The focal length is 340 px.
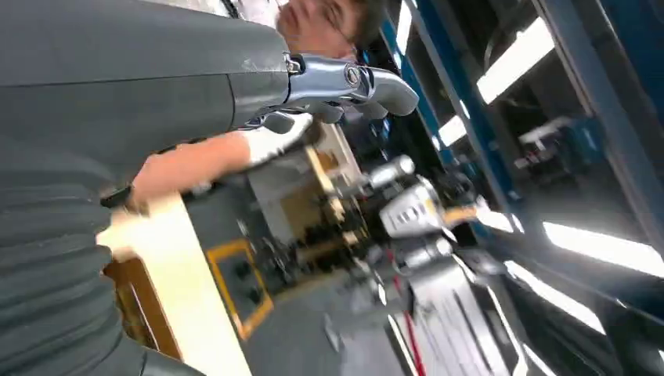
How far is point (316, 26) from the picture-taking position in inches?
28.90

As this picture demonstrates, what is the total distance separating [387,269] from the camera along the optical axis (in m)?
2.236

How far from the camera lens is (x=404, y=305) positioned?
3475 millimetres
